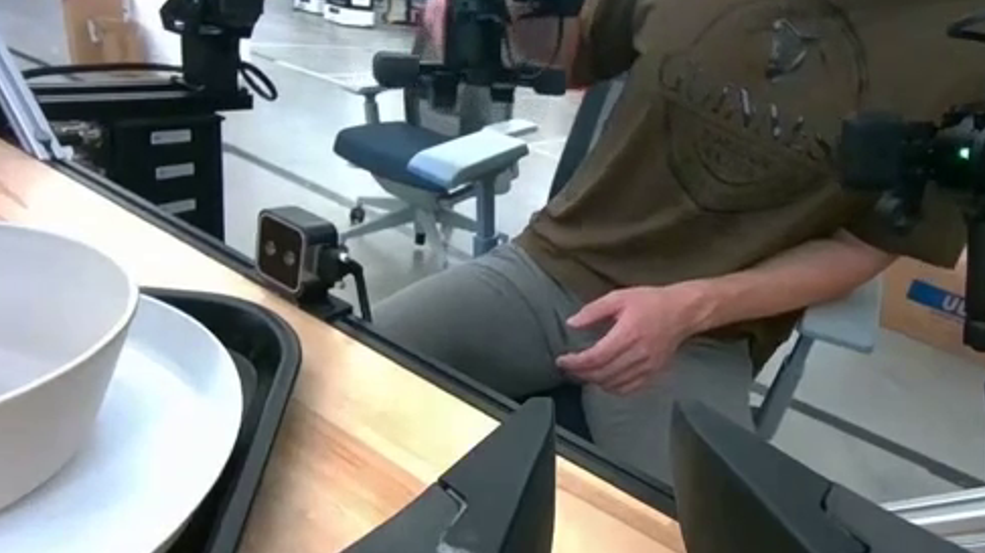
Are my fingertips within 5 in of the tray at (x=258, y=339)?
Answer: No.
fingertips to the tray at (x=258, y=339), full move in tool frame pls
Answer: 6.8 in to the left, 3.2 in down, 9.2 in forward.
